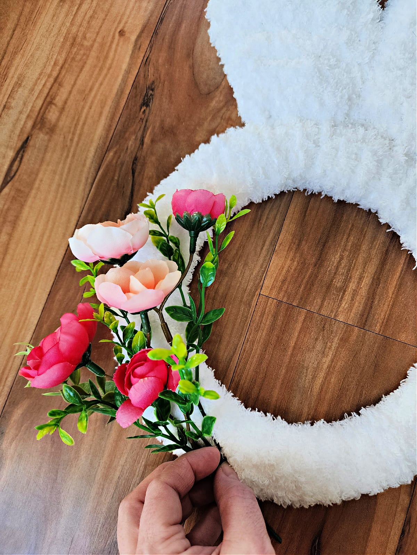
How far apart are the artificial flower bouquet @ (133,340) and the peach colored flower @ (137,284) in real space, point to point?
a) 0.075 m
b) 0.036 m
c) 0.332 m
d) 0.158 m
b
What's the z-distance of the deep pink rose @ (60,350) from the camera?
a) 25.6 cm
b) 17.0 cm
a
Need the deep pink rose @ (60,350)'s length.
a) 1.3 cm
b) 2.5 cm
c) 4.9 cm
c
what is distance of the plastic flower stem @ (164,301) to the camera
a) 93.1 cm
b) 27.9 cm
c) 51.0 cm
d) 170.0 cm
b
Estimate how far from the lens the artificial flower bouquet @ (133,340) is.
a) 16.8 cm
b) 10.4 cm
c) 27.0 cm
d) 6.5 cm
c
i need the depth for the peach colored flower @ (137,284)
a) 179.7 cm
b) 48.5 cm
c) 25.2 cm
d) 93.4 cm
c
